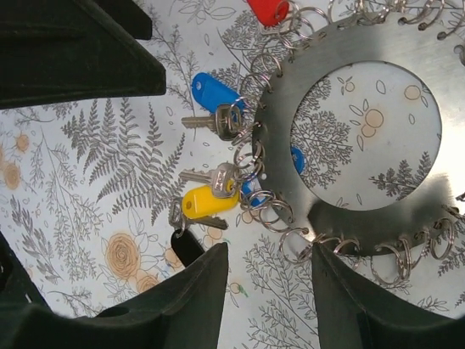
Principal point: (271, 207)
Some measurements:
Along the camera axes (x right, y down, z forward), how far is the black tag from the camera in each direction? Give signed values in inches.
Answer: (-2.5, 1.2, 9.8)
